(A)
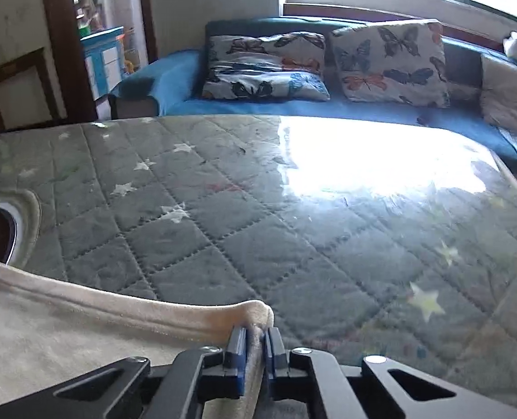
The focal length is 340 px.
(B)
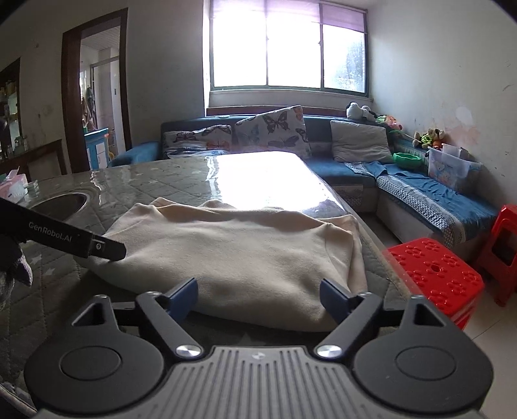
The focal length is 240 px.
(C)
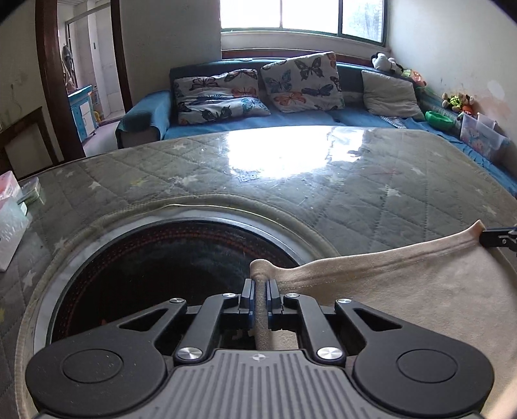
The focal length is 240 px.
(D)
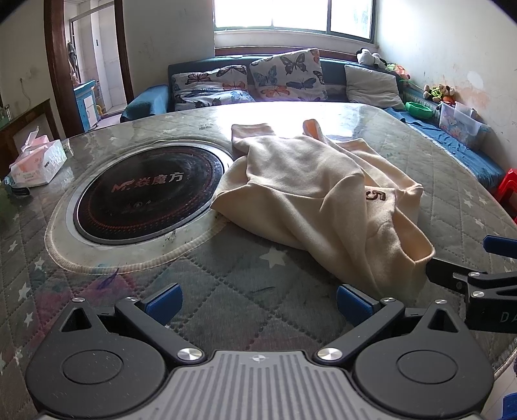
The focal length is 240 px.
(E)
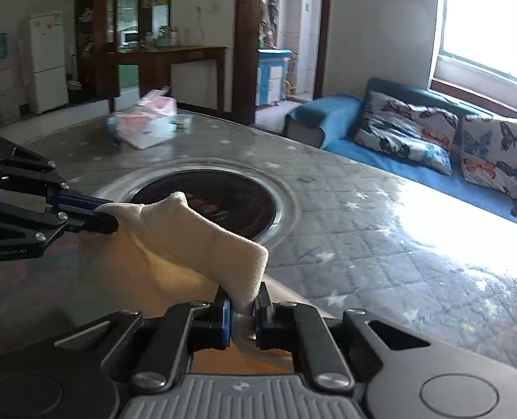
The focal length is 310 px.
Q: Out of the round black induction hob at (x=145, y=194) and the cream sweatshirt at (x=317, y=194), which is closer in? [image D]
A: the cream sweatshirt
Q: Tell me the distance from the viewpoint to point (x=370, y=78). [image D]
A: 1749 millimetres
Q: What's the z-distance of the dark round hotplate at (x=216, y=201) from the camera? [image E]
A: 479 millimetres
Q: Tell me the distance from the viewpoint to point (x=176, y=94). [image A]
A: 1408 millimetres
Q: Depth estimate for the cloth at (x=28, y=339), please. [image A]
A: 162 millimetres
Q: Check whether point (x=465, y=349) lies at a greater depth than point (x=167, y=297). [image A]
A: no
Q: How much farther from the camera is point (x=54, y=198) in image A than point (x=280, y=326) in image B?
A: 148 millimetres
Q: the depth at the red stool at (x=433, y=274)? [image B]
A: 472 millimetres
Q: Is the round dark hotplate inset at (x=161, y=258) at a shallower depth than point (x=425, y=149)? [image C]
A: yes
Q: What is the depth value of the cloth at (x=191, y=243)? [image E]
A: 161 millimetres
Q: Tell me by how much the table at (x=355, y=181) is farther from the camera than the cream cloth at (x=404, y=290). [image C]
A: 119 millimetres
